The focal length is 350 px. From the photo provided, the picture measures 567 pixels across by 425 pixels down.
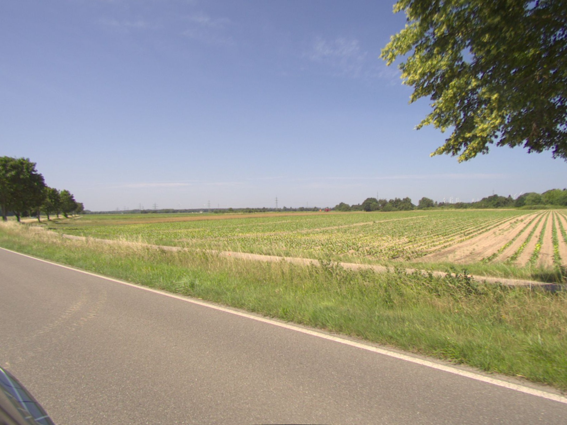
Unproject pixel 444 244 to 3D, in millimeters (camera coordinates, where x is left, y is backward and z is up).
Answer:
(-11314, -24518, -2171)

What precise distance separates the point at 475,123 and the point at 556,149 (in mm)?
2944

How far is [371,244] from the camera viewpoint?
26.4 m

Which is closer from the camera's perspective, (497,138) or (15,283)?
(497,138)

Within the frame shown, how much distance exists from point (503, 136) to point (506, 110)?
36.1 inches

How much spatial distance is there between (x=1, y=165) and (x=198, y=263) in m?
56.2

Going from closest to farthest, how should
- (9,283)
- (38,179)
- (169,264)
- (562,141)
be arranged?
(562,141) < (9,283) < (169,264) < (38,179)

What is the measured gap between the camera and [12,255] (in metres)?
15.7

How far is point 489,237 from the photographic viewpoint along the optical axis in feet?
97.3

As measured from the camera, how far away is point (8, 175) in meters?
51.7

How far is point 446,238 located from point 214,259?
22.8m

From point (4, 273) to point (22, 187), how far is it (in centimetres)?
5224

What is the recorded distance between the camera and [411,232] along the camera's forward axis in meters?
37.9

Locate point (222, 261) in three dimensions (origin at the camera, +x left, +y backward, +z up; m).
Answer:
(1.89, -10.99, -1.46)

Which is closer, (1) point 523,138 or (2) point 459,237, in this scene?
(1) point 523,138

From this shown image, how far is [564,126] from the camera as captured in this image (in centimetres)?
646

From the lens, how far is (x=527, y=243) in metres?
22.3

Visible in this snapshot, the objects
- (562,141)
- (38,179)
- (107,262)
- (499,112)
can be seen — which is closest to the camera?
(499,112)

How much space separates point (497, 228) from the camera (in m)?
38.0

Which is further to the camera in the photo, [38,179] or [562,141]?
[38,179]

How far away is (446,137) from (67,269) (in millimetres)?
11077

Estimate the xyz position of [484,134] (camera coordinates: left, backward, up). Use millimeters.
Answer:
(-3606, -6209, 1359)

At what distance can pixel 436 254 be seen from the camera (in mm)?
18877
